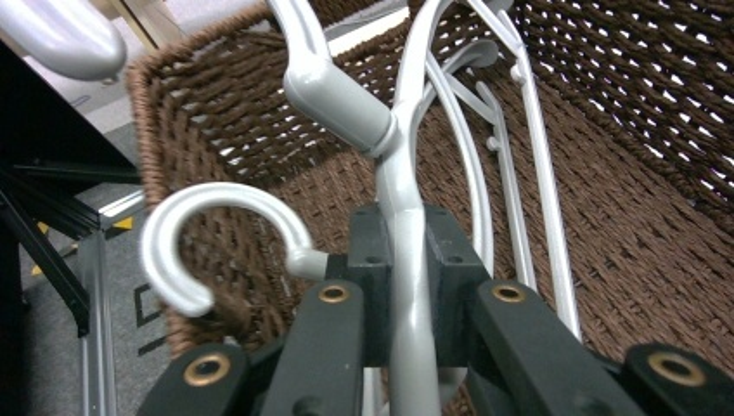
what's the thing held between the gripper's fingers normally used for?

hanging up clothes

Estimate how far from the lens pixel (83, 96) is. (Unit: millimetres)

Roughly 1587 mm.

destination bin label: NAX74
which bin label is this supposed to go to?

it should go to the bin labelled NAX74.

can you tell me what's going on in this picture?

a dark gripper is holding a white plastic hanger over a brown woven basket with more white hangers inside.

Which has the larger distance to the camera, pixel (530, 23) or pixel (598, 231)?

Pixel (530, 23).

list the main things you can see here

white hangers, brown woven basket, dark gripper fingers, grey floor

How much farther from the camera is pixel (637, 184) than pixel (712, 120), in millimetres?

Roughly 37 mm.

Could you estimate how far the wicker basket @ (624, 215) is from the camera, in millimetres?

Roughly 219 mm.

